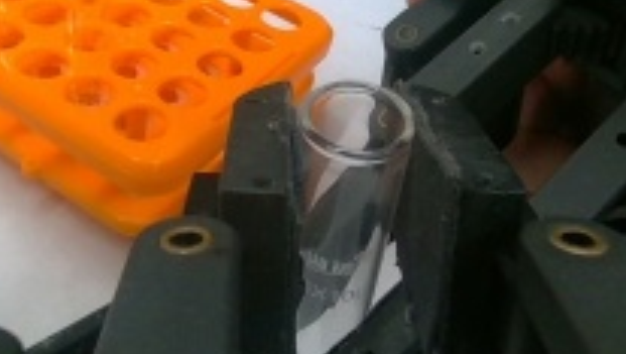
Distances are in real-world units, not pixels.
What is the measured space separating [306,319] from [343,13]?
0.967 feet

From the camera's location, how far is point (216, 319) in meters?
0.062

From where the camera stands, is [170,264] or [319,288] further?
[319,288]

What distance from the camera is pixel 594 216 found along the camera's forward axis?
11.5 cm

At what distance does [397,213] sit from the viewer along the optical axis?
9.9 centimetres

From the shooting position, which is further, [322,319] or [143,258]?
[322,319]

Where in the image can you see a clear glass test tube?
(346, 207)

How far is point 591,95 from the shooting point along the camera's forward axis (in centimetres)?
16.6

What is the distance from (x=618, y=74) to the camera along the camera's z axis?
0.144 meters

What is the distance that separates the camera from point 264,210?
0.258 feet

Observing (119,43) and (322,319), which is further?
(119,43)

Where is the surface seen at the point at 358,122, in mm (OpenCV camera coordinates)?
(7, -8, 100)

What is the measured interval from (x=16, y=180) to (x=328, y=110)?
190 mm

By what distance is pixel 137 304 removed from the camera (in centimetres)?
6.4

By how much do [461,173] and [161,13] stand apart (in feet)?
0.672

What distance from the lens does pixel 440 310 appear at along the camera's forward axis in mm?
85

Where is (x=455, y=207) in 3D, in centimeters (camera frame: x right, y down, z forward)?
(1.7, 0.3, 7.9)
